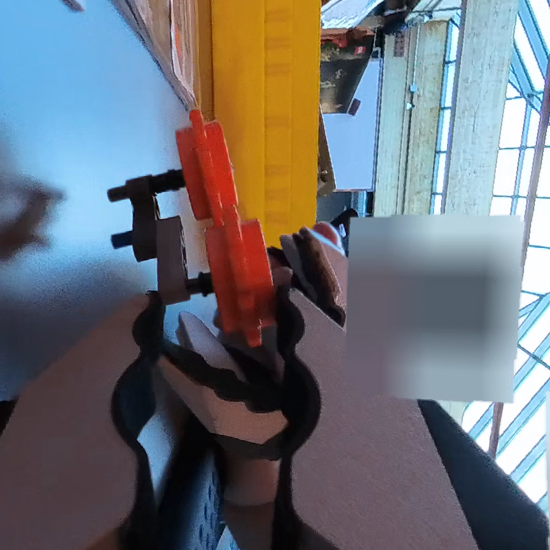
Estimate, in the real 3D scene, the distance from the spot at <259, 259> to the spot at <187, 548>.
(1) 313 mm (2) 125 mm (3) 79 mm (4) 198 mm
4
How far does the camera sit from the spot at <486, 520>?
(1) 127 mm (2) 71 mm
2
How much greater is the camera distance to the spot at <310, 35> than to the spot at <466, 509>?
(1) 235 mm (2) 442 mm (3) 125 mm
2
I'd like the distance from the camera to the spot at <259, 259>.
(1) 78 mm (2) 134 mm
2
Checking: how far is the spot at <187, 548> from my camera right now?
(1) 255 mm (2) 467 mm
1
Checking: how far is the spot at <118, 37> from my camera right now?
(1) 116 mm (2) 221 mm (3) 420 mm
2
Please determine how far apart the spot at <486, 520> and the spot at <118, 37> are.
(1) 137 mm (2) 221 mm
2
